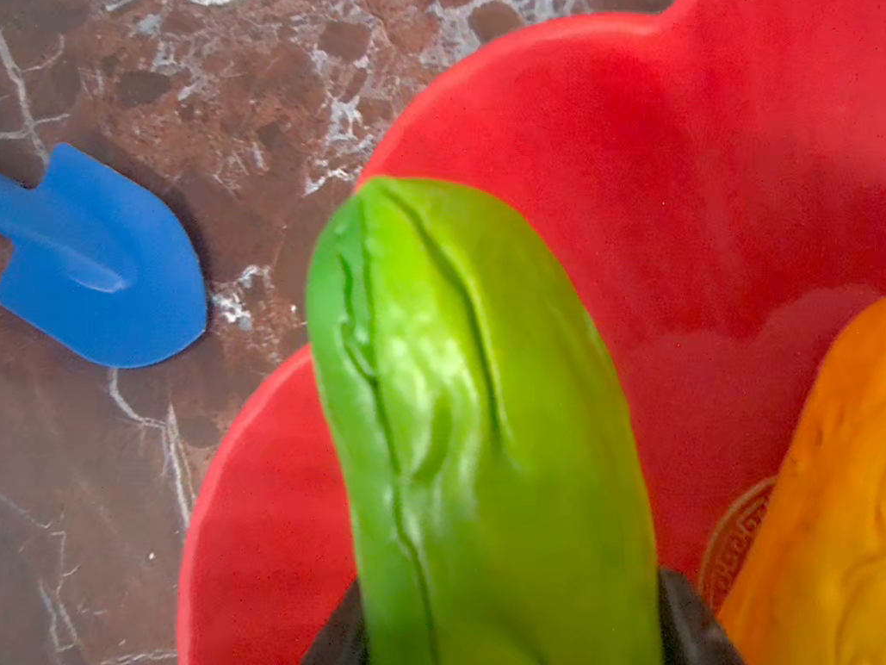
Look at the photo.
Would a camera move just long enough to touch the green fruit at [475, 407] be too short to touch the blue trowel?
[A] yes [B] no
A
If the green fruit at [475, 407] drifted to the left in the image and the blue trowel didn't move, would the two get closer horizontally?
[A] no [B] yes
B
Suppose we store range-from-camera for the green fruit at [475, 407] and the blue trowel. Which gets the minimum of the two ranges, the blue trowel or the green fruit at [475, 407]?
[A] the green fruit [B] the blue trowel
A
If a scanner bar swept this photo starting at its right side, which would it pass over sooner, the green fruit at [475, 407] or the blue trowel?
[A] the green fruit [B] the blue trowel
A
